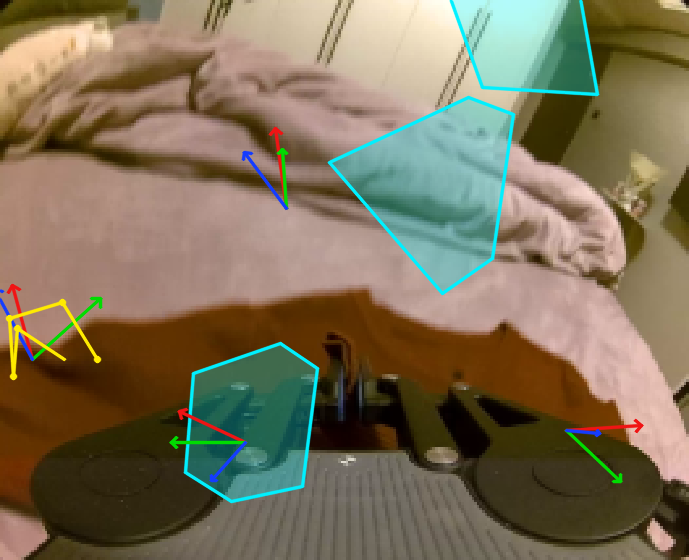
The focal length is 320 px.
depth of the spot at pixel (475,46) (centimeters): 145.8
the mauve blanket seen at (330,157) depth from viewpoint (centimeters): 43.3
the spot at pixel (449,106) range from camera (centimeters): 175.5
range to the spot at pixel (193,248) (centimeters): 30.5
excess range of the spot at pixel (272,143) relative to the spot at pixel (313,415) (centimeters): 33.4
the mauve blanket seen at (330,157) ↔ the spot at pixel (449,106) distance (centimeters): 176.8
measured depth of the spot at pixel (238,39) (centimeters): 68.1
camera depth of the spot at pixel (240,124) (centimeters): 43.4
